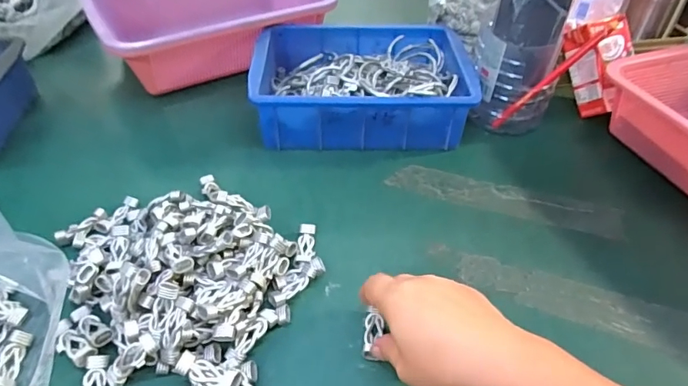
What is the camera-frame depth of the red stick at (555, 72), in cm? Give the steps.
Edge pixels: (492, 128), (619, 20)
Actual size across the view ≈ 18.5 cm
Size in the image = √((619 − 492)² + (128 − 20)²) = 167 px
Focal length ≈ 460 px
Depth = focal length × actual size ÷ size in the image = 460 × 18.5 ÷ 167 = 51.0 cm
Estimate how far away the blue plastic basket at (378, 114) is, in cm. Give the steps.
Edge pixels: (247, 89), (481, 89)
Actual size across the view ≈ 27.9 cm
Size in the image = 481 − 247 = 234 px
Depth = focal length × actual size ÷ size in the image = 460 × 27.9 ÷ 234 = 54.8 cm
